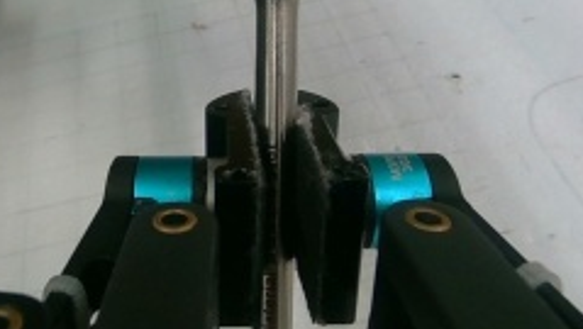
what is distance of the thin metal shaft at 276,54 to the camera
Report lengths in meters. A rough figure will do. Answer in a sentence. From the lens, the thin metal shaft at 276,54 is about 0.10 meters away.
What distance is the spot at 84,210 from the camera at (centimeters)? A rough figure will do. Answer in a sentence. The spot at 84,210 has a depth from the camera of 23 centimeters.
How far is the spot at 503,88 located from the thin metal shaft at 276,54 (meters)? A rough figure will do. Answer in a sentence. The estimated distance from the thin metal shaft at 276,54 to the spot at 503,88 is 0.19 meters.
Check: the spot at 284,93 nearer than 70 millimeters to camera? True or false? False.
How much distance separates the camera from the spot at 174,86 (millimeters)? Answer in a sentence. Along the camera's viewing axis, the spot at 174,86 is 266 millimeters out.
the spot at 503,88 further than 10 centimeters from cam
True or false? True.
